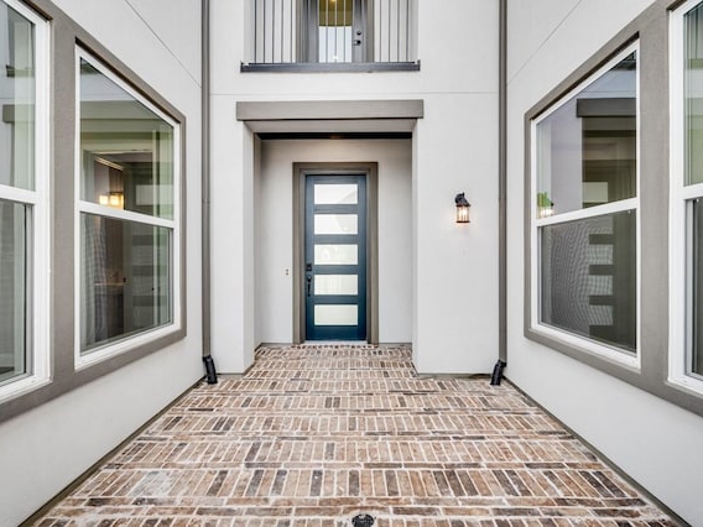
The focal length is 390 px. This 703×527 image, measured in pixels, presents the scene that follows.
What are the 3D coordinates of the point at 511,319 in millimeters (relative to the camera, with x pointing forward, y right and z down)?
(3923, 1606, 564)

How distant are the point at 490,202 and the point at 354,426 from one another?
103 inches

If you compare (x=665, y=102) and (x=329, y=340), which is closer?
(x=665, y=102)

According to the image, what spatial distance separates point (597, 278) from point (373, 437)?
1.91 metres

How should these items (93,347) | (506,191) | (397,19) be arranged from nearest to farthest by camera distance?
(93,347)
(506,191)
(397,19)

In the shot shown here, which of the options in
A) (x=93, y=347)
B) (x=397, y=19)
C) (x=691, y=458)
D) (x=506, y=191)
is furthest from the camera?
(x=397, y=19)

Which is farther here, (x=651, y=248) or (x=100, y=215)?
(x=100, y=215)

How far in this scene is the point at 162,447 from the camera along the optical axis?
268 cm

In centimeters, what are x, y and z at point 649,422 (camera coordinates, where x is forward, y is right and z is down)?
(212, 161, 86)

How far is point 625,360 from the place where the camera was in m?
2.33

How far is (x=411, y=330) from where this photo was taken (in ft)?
18.1

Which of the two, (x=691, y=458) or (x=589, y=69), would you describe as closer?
(x=691, y=458)

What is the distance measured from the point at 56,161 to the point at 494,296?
149 inches

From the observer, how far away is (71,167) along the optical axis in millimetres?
2206

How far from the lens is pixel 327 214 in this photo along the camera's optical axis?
222 inches

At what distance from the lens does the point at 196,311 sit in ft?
12.8

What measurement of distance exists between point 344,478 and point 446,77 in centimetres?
383

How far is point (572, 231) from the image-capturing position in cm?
295

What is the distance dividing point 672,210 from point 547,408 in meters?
1.90

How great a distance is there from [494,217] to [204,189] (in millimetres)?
3022

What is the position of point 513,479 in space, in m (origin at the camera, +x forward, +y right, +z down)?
(2.30, 0.95, 1.27)

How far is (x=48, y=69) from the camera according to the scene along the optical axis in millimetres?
2052

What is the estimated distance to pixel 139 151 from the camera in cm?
301
